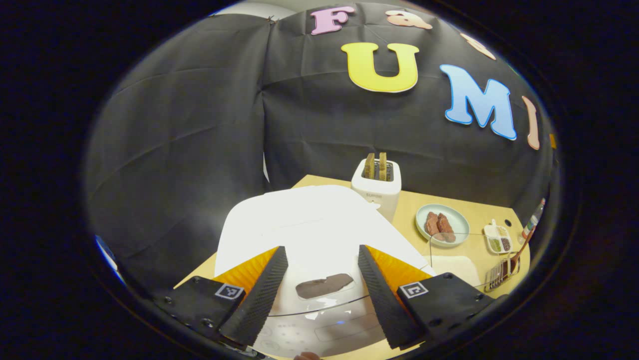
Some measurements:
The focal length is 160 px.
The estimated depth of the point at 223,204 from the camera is 72.4 cm.
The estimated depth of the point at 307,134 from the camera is 77.2 cm.
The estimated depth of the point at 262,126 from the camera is 84.2 cm.
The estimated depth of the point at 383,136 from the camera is 61.1 cm.
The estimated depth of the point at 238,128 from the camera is 71.0 cm.
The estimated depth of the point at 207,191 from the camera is 64.1 cm.
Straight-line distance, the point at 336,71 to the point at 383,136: 40.1 cm.
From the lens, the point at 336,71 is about 55.8 cm away.
